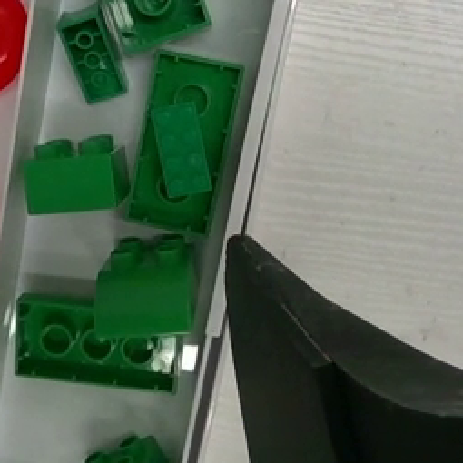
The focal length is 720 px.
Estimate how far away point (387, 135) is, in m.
0.271
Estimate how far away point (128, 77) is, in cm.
27.0
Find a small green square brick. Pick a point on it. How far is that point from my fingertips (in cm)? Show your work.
Where the fingertips would meet: pixel (103, 254), depth ≈ 14.9 cm
Small green square brick: pixel (147, 284), depth ≈ 24.0 cm
Ahead = object depth - fingertip depth = 24.0 - 14.9 = 9.1 cm
Right of the fingertips ≈ 1.2 cm
Down from the fingertips ≈ 2.2 cm
Distance = sqrt(ahead^2 + right^2 + down^2) = sqrt(9.1^2 + 1.2^2 + 2.2^2) = 9.4 cm
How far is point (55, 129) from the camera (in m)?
0.278
